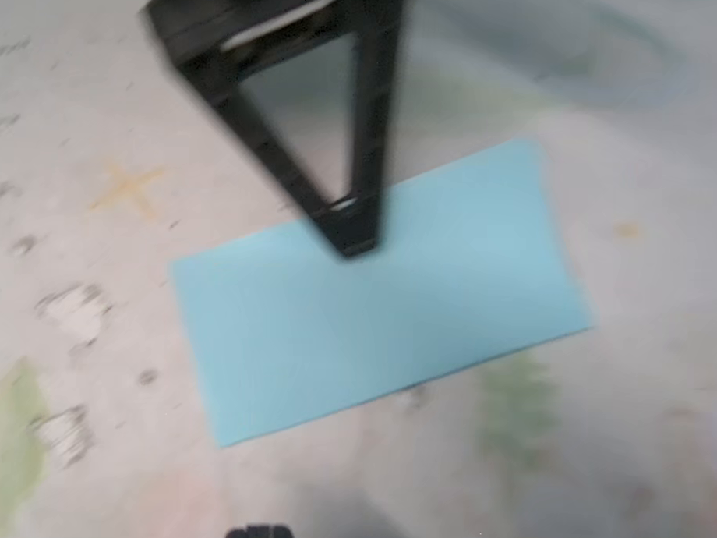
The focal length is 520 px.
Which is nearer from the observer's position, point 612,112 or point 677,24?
point 612,112

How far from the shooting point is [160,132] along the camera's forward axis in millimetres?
190

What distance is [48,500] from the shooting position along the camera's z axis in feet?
0.393

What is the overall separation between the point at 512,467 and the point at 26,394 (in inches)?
5.23

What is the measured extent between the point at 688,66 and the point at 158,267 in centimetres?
25.1

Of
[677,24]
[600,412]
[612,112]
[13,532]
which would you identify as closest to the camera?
[13,532]

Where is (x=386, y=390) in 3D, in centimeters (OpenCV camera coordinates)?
(0.6, 3.2, 15.6)

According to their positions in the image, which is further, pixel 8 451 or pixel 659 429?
pixel 659 429

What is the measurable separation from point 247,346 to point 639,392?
0.373 ft

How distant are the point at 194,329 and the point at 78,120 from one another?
0.324ft

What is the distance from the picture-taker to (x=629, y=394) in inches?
6.81

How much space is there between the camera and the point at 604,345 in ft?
0.592

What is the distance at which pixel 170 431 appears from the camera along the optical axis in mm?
136

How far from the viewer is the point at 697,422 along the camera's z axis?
0.173 m

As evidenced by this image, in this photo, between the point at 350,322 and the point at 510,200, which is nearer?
the point at 350,322

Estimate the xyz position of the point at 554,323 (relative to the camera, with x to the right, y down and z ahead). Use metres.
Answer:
(0.057, 0.015, 0.180)

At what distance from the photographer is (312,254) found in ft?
0.565

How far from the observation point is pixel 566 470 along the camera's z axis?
156 millimetres

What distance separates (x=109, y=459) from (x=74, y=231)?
0.073 m

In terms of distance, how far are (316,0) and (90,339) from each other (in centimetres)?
10.7

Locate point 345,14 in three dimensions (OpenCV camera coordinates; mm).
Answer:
(-4, -59, 132)

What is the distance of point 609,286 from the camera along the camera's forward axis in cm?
19.3

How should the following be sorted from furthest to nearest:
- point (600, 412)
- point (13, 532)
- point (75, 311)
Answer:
point (600, 412) > point (75, 311) > point (13, 532)
